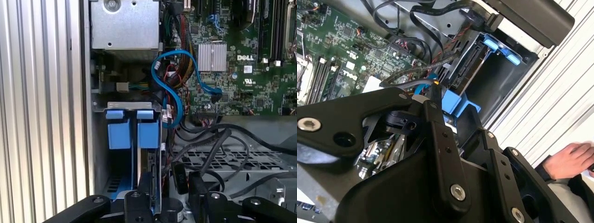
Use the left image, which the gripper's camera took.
<question>Let me know whether the spot at pixel x=242, y=41 is farther from the camera than 700 mm. Answer yes or no.</question>
<answer>no</answer>
<question>From where this photo was taken, how far away is the spot at pixel x=159, y=188? Use a full sentence.</question>
<answer>Looking through the camera, the spot at pixel x=159, y=188 is about 240 mm away.</answer>
<question>please estimate depth for the spot at pixel x=77, y=167
Use a full sentence.</question>
<answer>From where the picture was taken, the spot at pixel x=77, y=167 is about 390 mm away.</answer>
<question>Please tell me the depth of the spot at pixel x=65, y=97 as seen from the camera. Use a full sentence.</question>
<answer>Judging by eye, the spot at pixel x=65, y=97 is 376 mm from the camera.</answer>
<question>What distance is the spot at pixel x=75, y=74 from the camera at? Use a full sentence.</question>
<answer>The picture puts the spot at pixel x=75, y=74 at a depth of 373 mm.</answer>
